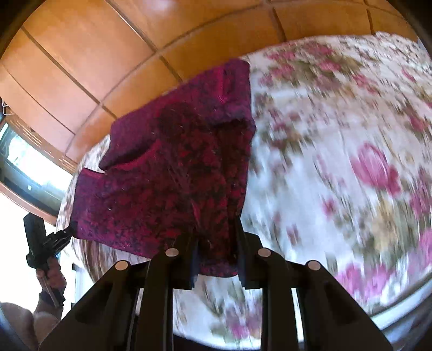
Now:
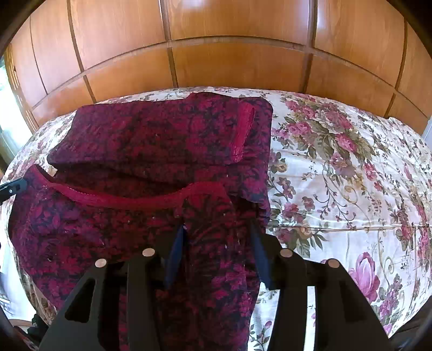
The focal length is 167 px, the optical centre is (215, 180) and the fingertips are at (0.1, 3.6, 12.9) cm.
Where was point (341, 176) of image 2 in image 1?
[327, 91]
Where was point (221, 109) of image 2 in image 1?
[205, 77]
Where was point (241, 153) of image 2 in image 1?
[225, 97]
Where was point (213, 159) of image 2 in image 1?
[208, 107]
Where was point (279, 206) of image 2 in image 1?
[269, 126]
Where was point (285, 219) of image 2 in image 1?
[275, 133]
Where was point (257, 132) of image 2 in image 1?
[236, 81]
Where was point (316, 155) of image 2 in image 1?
[300, 83]
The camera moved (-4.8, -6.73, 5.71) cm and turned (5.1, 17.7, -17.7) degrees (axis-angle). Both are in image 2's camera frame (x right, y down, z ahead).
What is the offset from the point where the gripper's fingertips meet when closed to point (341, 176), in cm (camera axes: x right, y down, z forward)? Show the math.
Match in image 1: (327, 91)
Lens distortion: too large to triangulate
Depth by eye ≈ 19.9 cm
Right of the camera ≈ 19.0 cm
Down from the camera ≈ -0.6 cm
Offset = (right, down, depth) - fingertips = (19.0, -0.6, 19.9) - (0.1, 3.6, 12.9) = (18.9, -4.2, 7.0) cm
If I closed now, would that point be between the fingertips? no
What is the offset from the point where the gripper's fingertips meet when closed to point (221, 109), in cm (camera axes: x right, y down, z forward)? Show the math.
Match in image 1: (205, 77)
Lens distortion: too large to triangulate
Depth by eye ≈ 18.1 cm
Right of the camera ≈ 0.6 cm
Down from the camera ≈ -8.3 cm
Offset = (right, down, depth) - fingertips = (0.6, -8.3, 18.1) - (0.1, 3.6, 12.9) = (0.5, -11.9, 5.2) cm
If I closed now, would that point be between the fingertips? no
